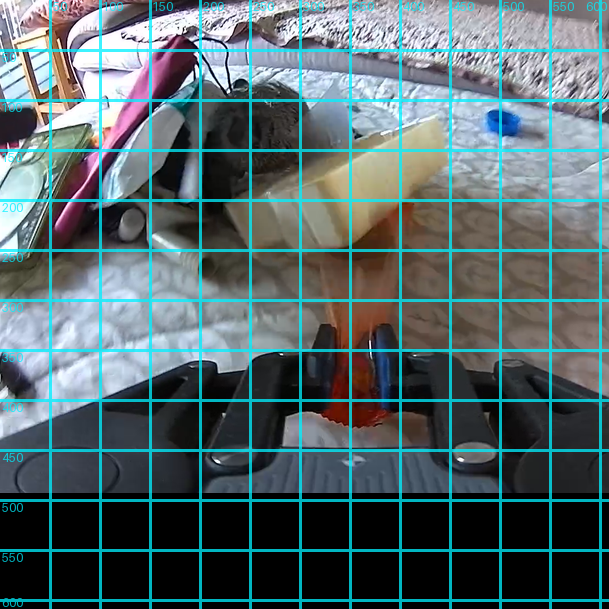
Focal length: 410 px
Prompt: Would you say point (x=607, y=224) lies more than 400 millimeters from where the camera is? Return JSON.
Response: {"value": false}

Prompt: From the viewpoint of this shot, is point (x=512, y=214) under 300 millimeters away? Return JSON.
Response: {"value": true}

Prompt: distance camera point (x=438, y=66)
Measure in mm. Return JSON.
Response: {"value_mm": 602}

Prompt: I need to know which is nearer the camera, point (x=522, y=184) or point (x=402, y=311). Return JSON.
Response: {"value": "point (x=402, y=311)"}

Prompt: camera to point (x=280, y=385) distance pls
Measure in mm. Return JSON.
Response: {"value_mm": 83}

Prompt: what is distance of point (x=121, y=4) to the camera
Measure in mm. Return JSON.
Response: {"value_mm": 939}

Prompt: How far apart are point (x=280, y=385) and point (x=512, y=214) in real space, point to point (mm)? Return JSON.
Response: {"value_mm": 170}

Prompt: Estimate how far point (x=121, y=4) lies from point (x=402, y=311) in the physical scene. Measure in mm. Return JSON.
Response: {"value_mm": 1209}

